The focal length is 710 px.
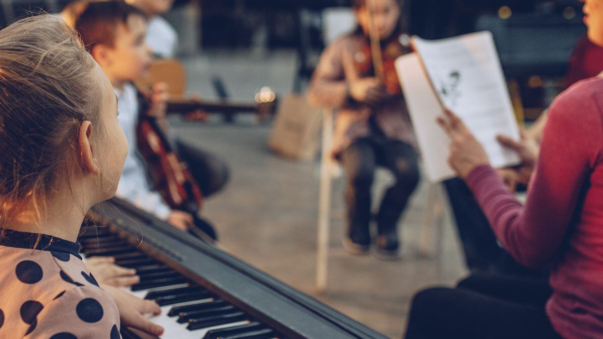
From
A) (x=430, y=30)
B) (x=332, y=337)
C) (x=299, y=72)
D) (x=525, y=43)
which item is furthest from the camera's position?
(x=430, y=30)

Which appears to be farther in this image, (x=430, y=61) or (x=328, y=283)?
(x=328, y=283)

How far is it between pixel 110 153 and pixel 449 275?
2596mm

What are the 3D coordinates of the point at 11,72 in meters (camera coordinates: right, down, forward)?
(-0.32, -0.11, 0.76)

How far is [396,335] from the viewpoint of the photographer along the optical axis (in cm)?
264

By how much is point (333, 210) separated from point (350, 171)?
17.8 inches

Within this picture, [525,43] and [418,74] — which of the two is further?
[525,43]

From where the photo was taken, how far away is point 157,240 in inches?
52.6

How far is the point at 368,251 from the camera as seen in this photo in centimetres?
335

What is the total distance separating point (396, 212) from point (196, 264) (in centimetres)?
212

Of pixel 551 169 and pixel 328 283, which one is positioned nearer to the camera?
pixel 551 169

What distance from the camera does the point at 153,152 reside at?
2.24 metres

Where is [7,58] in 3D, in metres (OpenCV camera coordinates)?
(-0.33, -0.12, 0.77)

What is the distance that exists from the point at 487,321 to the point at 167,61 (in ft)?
8.59

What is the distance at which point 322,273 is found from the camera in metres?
2.97

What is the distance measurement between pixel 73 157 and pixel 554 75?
2.69 metres

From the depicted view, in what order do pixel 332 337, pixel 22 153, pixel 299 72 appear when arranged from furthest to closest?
pixel 299 72, pixel 332 337, pixel 22 153

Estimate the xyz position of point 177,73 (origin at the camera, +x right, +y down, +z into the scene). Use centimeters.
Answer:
(-65, -51, 368)

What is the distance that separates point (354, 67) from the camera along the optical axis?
321cm

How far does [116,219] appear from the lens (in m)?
1.42

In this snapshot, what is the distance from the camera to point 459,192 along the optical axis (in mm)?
2025

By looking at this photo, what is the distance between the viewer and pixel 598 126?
1.21 m

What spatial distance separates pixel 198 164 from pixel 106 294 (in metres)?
2.01
